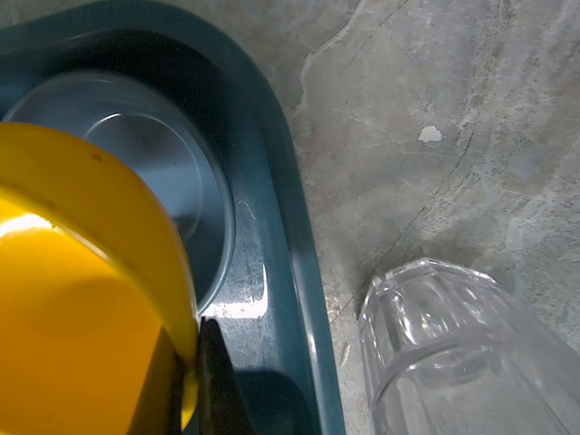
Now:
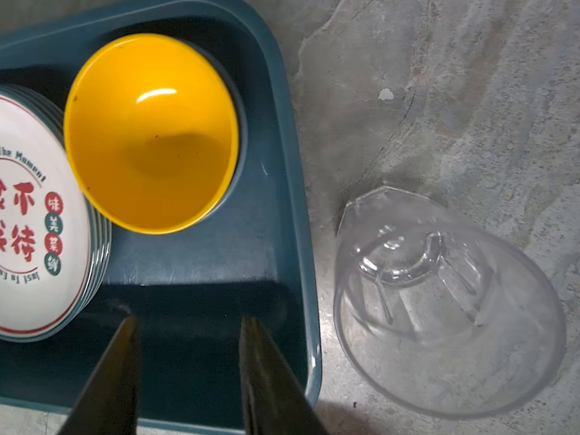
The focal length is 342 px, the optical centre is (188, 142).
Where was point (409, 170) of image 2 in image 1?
[462, 238]
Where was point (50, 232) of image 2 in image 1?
out of view
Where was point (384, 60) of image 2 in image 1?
[428, 86]
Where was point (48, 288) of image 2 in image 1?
out of view
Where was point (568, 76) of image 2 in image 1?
out of view
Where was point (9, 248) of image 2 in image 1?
out of view
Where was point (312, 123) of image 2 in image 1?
[323, 175]
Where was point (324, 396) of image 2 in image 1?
out of view
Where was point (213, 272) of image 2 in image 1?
hidden
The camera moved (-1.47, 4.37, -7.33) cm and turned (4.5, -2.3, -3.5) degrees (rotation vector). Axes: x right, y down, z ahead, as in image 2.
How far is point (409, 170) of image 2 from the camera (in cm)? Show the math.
In image 1: (462, 238)
Lens distortion: small, but non-square pixels can throw off triangulation
Depth: about 22.0 cm
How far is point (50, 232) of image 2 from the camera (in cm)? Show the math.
In image 1: out of view, so can't triangulate
Depth: about 27.9 cm
